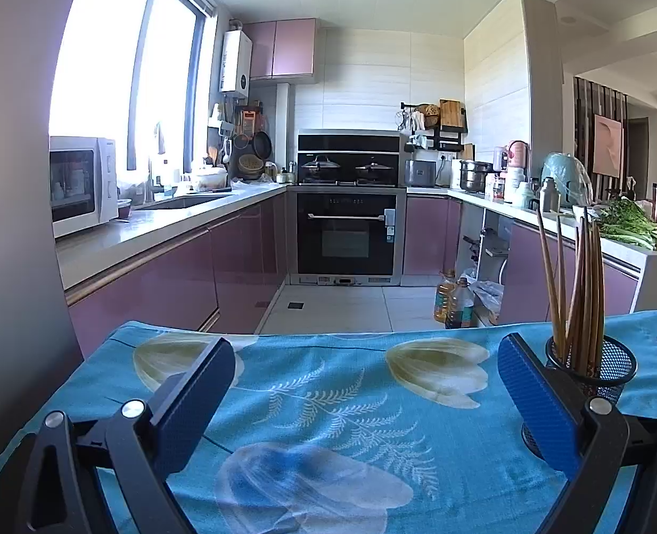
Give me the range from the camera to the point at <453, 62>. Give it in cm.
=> The depth is 249.8 cm.
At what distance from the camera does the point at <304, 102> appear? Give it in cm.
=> The depth is 271.0 cm.
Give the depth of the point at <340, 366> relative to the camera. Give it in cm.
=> Approximately 36.0 cm.
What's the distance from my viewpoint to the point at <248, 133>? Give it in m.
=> Maybe 2.621 m.
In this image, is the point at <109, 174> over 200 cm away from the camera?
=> no
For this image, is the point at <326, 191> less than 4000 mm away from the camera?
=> yes
